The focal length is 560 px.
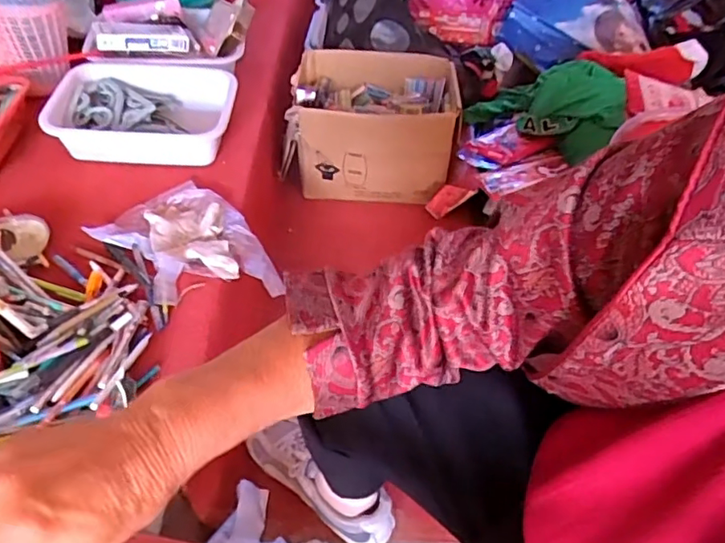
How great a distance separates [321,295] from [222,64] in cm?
84.4

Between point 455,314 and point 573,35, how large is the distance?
1.27 meters

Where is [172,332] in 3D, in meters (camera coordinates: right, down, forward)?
(-0.246, 0.079, 0.714)

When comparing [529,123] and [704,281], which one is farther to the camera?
[529,123]

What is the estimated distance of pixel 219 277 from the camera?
0.79 metres

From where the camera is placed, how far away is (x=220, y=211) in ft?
2.80

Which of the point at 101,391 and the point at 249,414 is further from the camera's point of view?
the point at 101,391

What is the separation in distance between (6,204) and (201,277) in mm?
391

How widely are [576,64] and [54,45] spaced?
0.97m

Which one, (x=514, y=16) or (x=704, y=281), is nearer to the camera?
(x=704, y=281)

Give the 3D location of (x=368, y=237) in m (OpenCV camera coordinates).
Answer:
(0.013, -0.071, 1.170)

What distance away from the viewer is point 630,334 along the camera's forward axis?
205 mm

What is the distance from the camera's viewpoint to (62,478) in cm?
24.2

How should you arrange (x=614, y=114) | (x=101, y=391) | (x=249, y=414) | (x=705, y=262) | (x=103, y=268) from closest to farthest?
(x=705, y=262), (x=249, y=414), (x=101, y=391), (x=103, y=268), (x=614, y=114)

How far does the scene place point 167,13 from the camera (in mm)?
1109

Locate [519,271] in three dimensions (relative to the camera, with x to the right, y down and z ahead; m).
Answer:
(0.080, 0.000, 0.286)

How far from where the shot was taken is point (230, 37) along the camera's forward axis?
3.356 feet

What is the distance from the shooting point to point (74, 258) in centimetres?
80.3

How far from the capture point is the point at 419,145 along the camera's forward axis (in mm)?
1043

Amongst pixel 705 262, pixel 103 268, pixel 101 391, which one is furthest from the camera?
pixel 103 268

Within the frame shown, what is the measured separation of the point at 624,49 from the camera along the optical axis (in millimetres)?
1362

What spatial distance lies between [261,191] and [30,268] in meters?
0.43

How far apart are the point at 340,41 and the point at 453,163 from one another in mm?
338
